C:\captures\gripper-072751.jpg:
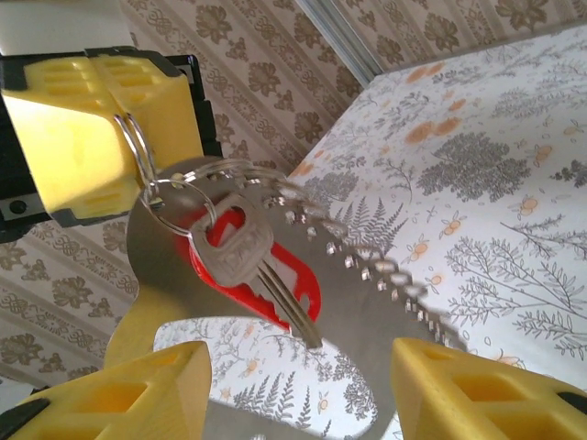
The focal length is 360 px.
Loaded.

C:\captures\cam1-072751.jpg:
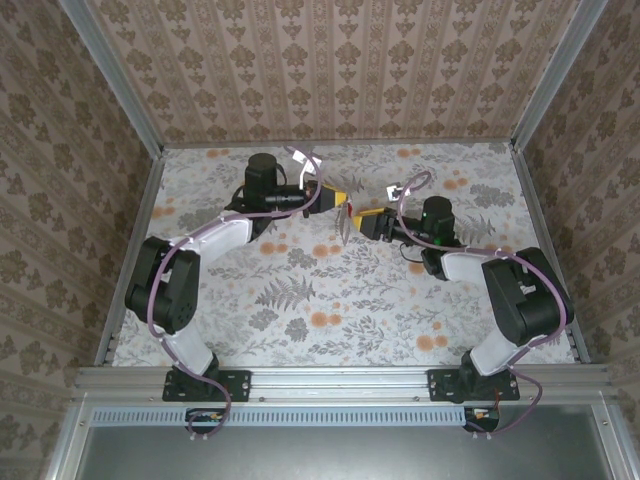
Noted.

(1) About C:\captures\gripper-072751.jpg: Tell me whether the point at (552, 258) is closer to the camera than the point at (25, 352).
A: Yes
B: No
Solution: A
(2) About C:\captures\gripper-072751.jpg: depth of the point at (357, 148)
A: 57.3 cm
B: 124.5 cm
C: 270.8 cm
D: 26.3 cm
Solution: A
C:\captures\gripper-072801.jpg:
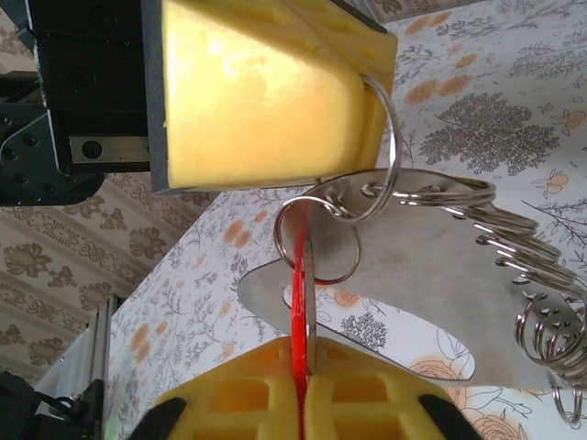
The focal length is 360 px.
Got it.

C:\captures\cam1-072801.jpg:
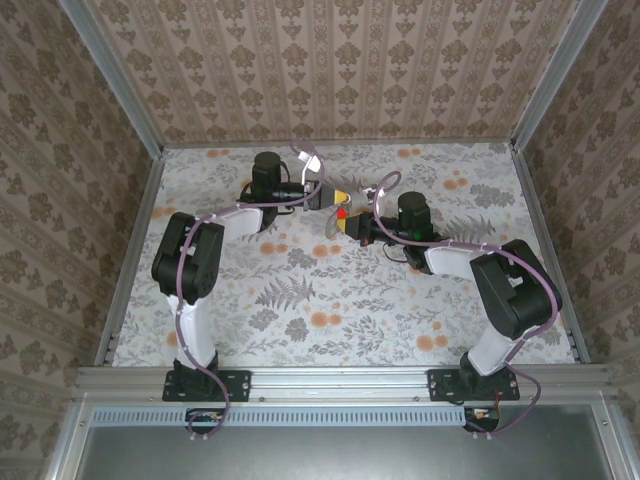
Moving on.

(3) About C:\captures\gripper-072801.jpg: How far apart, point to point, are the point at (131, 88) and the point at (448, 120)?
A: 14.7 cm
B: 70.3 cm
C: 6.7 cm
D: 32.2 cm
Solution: D
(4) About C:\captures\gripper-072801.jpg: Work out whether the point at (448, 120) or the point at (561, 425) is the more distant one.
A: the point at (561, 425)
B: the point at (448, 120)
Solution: B
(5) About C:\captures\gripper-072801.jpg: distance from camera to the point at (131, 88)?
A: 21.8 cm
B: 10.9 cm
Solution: B
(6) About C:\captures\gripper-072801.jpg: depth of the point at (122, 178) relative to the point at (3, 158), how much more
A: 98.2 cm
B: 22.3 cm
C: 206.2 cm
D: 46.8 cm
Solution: D
